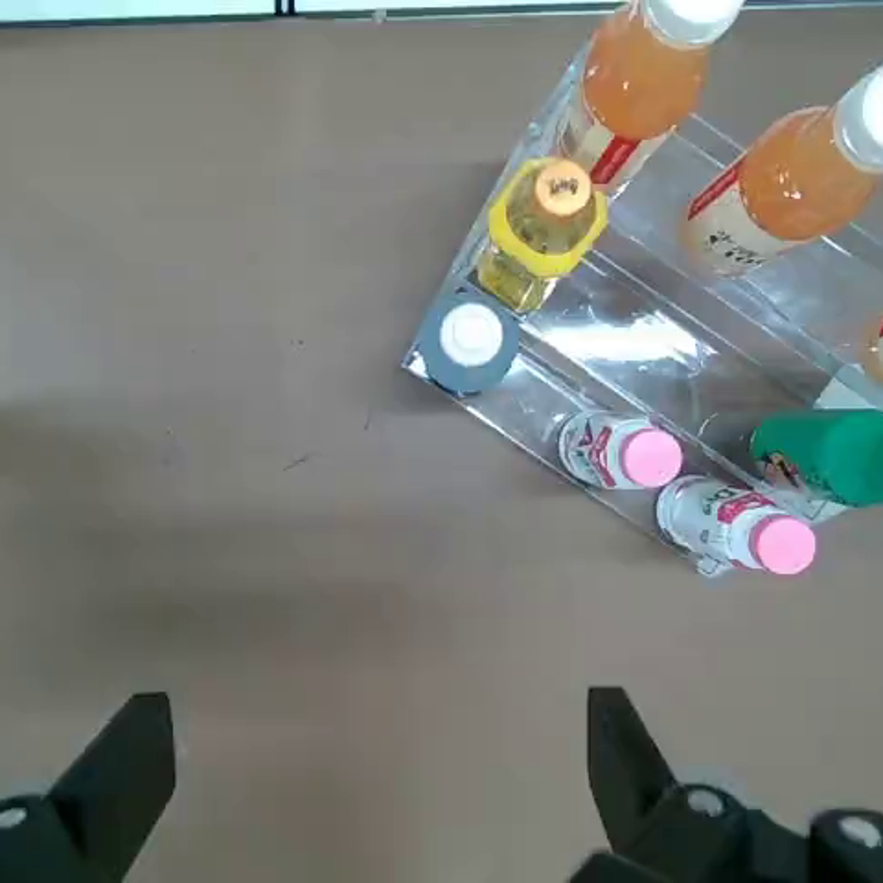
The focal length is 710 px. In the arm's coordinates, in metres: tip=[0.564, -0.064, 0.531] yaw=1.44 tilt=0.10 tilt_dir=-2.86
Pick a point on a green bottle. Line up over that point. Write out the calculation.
Green bottle: at (854, 458)
Going straight down, the gripper lands at: (440, 487)
Offset right in the picture ≈ 0.263 m
Offset up in the picture ≈ 0.037 m
Picture right, in the arm's axes = (cos(yaw), sin(yaw)) = (cos(1.44), sin(1.44)) = (0.130, 0.991)
Picture up, in the arm's axes = (-sin(yaw), cos(yaw)) = (-0.991, 0.130)
Move = offset right × picture right + offset up × picture up = 0.263 × (0.130, 0.991) + 0.037 × (-0.991, 0.130) = (-0.002, 0.265) m
Goal = tip + move = (0.564, -0.064) + (-0.002, 0.265) = (0.562, 0.201) m
Length of the move = √((-0.002)² + 0.265²) = 0.265 m
Lined up to begin with (within 0.02 m)? 0.265 ≥ 0.02, so no
